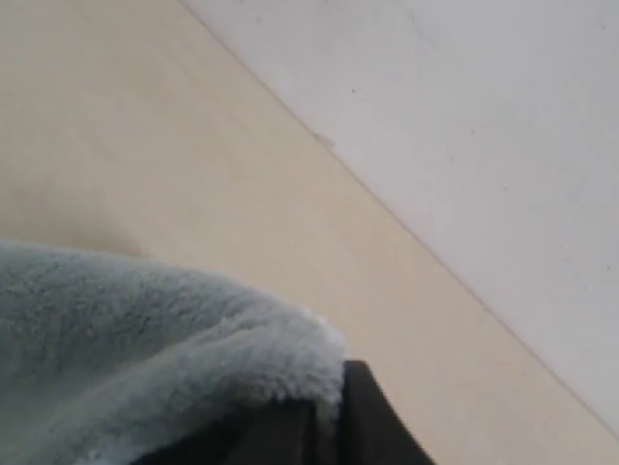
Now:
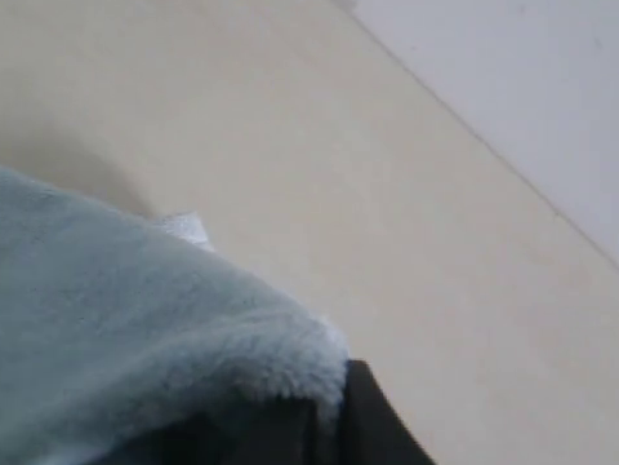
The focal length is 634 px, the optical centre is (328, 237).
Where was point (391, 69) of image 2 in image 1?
[356, 188]
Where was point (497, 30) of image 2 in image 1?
[433, 168]
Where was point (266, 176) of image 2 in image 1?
[259, 265]
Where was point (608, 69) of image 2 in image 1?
[510, 201]
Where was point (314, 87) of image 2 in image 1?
[297, 200]
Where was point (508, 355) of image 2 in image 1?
[436, 412]
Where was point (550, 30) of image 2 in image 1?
[470, 171]
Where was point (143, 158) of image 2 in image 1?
[173, 248]
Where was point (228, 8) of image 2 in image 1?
[238, 140]
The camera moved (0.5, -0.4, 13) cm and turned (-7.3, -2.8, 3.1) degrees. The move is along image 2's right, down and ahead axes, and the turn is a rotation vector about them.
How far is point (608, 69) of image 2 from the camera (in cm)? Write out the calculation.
In image 1: (510, 201)
Lens distortion: small
Corrected for the turn = (510, 201) rotated by (7.3, 2.8, -3.1) degrees = (543, 107)
Disparity in x = 543 - 608 = -65 px
Pixels from centre = 543 - 328 = 215 px
Depth = (focal length * move right - pixels from centre * move ahead) / disparity = (634 * 0.5 - 215 * 13) / (-65) = (317 - 2795) / (-65) = -2478 / (-65) = 38.1 cm
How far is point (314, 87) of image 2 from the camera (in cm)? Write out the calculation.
In image 1: (297, 200)
Lens distortion: small
Corrected for the turn = (297, 200) rotated by (7.3, 2.8, -3.1) degrees = (324, 119)
Disparity in y = 119 - 87 = 32 px
Pixels from centre = 119 - 237 = -118 px
Depth = (focal length * move down - pixels from centre * move ahead) / disparity = (634 * (-0.4) - (-118) * 13) / 32 = (-253.6 - (-1534)) / 32 = 1280.4 / 32 = 40.0 cm
